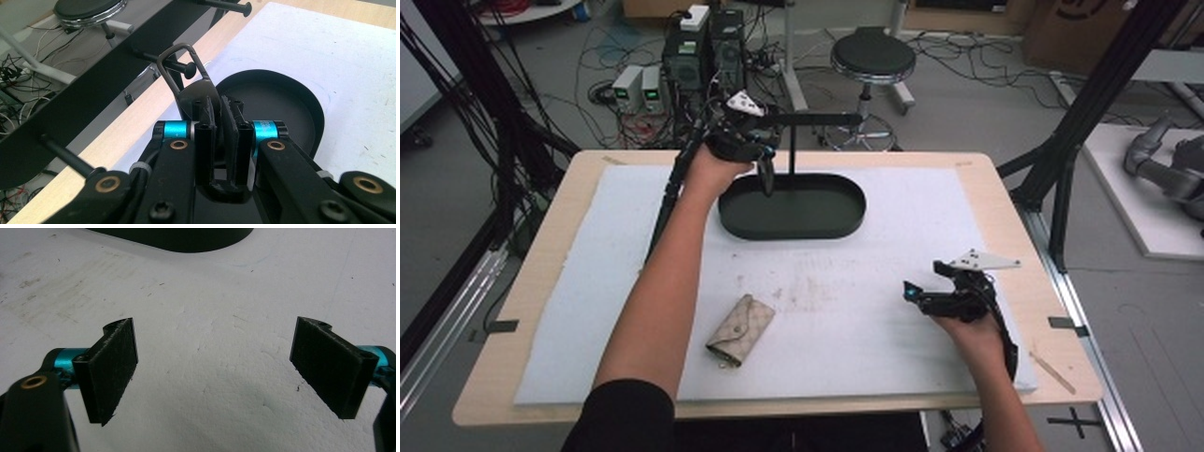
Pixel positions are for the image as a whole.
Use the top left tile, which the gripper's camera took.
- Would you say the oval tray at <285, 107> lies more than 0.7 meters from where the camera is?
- No
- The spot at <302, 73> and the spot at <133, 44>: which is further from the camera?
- The spot at <302, 73>
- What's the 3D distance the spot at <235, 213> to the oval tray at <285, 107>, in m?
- 0.163 meters
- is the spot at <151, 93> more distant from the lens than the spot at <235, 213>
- Yes
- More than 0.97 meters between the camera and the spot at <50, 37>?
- Yes
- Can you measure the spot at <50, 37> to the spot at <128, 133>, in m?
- 1.806 meters
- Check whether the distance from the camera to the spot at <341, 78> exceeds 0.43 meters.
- No
